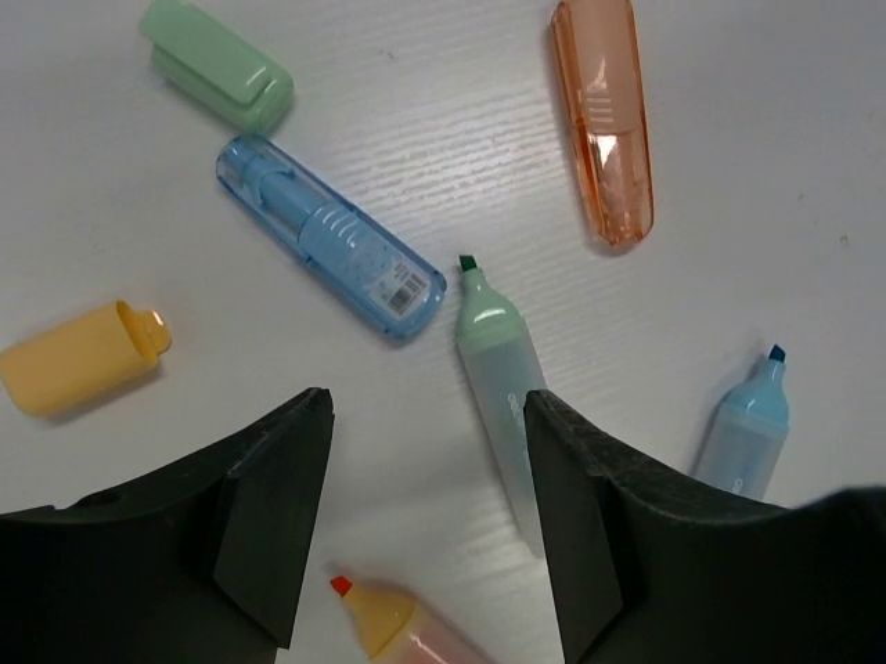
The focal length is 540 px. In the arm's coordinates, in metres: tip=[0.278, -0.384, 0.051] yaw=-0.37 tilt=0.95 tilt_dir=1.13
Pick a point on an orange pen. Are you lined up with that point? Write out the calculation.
Orange pen: pixel (602, 116)
Spot straight below the gripper: (420, 393)
Offset right in the picture ≈ 0.059 m
Offset up in the picture ≈ 0.091 m
Picture right, in the arm's axes = (cos(yaw), sin(yaw)) = (cos(-0.37), sin(-0.37)) = (0.932, -0.362)
Picture up, in the arm's axes = (-sin(yaw), cos(yaw)) = (0.362, 0.932)
Move = offset right · picture right + offset up · picture up = 0.059 · (0.932, -0.362) + 0.091 · (0.362, 0.932) = (0.088, 0.063) m
New position = tip + move = (0.278, -0.384) + (0.088, 0.063) = (0.366, -0.321) m
Distance to move = √(0.088² + 0.063²) = 0.108 m
Lined up (within 0.02 m)? 0.108 ≥ 0.02, so no
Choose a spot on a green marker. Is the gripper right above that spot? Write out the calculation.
Green marker: pixel (501, 375)
Spot straight below the gripper: (420, 393)
Offset right in the picture ≈ 0.027 m
Offset up in the picture ≈ 0.006 m
Picture right, in the arm's axes = (cos(yaw), sin(yaw)) = (cos(-0.37), sin(-0.37)) = (0.932, -0.362)
Picture up, in the arm's axes = (-sin(yaw), cos(yaw)) = (0.362, 0.932)
Move = offset right · picture right + offset up · picture up = 0.027 · (0.932, -0.362) + 0.006 · (0.362, 0.932) = (0.027, -0.004) m
New position = tip + move = (0.278, -0.384) + (0.027, -0.004) = (0.305, -0.388) m
Distance to move = √(0.027² + (-0.004)²) = 0.027 m
Lined up (within 0.02 m)? 0.027 ≥ 0.02, so no
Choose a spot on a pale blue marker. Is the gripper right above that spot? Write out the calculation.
Pale blue marker: pixel (741, 430)
Spot straight below the gripper: (420, 393)
Offset right in the picture ≈ 0.110 m
Offset up in the picture ≈ -0.014 m
Picture right, in the arm's axes = (cos(yaw), sin(yaw)) = (cos(-0.37), sin(-0.37)) = (0.932, -0.362)
Picture up, in the arm's axes = (-sin(yaw), cos(yaw)) = (0.362, 0.932)
Move = offset right · picture right + offset up · picture up = 0.110 · (0.932, -0.362) + (-0.014) · (0.362, 0.932) = (0.097, -0.053) m
New position = tip + move = (0.278, -0.384) + (0.097, -0.053) = (0.375, -0.437) m
Distance to move = √(0.097² + (-0.053)²) = 0.111 m
Lined up (within 0.02 m)? 0.111 ≥ 0.02, so no
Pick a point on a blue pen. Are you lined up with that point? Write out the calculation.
Blue pen: pixel (330, 240)
Spot straight below the gripper: (420, 393)
Offset right in the picture ≈ -0.030 m
Offset up in the picture ≈ 0.049 m
Picture right, in the arm's axes = (cos(yaw), sin(yaw)) = (cos(-0.37), sin(-0.37)) = (0.932, -0.362)
Picture up, in the arm's axes = (-sin(yaw), cos(yaw)) = (0.362, 0.932)
Move = offset right · picture right + offset up · picture up = -0.030 · (0.932, -0.362) + 0.049 · (0.362, 0.932) = (-0.010, 0.057) m
New position = tip + move = (0.278, -0.384) + (-0.010, 0.057) = (0.268, -0.327) m
Distance to move = √((-0.010)² + 0.057²) = 0.058 m
Lined up (within 0.02 m)? 0.058 ≥ 0.02, so no
